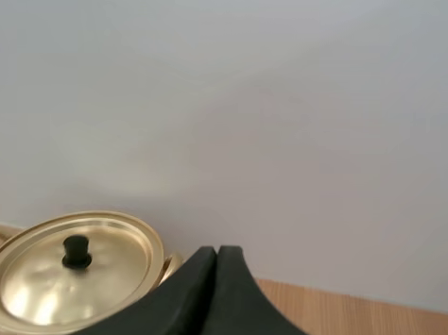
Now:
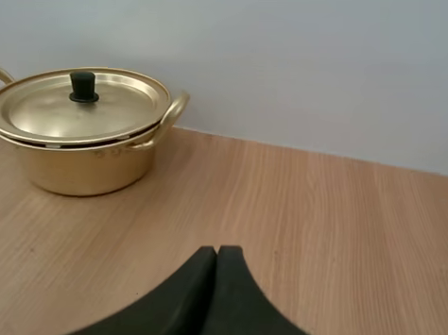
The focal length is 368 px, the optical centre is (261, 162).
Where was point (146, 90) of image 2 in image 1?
[141, 239]
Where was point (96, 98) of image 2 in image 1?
[89, 262]
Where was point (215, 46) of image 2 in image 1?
[210, 192]
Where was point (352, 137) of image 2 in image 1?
[348, 274]
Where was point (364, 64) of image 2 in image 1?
[358, 213]
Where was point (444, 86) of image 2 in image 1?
[439, 234]
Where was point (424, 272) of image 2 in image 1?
out of view
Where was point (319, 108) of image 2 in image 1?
[314, 249]
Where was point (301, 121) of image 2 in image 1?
[297, 259]
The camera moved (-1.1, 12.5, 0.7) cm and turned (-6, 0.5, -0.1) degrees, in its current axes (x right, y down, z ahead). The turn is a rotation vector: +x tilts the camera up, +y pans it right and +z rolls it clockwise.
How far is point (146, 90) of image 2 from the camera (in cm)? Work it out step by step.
Same point in image 1: (141, 239)
Lens distortion: small
With the camera's turn undone = (141, 239) rotated by (6, -0.5, 0.1) degrees = (139, 199)
Disparity in y = 199 − 90 = 109 px
Pixels from centre = 199 − 162 = 37 px
Depth = (focal length × move down − pixels from centre × move ahead) / disparity = (368 × 12.5 − 37 × 0.7) / 109 = (4600 − 25.9) / 109 = 4574.1 / 109 = 42.0 cm
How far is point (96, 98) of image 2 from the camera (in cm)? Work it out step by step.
Same point in image 1: (89, 262)
Lens distortion: small
With the camera's turn undone = (89, 262) rotated by (6, -0.5, 0.1) degrees = (89, 222)
Disparity in y = 222 − 98 = 124 px
Pixels from centre = 222 − 162 = 60 px
Depth = (focal length × move down − pixels from centre × move ahead) / disparity = (368 × 12.5 − 60 × 0.7) / 124 = (4600 − 42) / 124 = 4558 / 124 = 36.8 cm
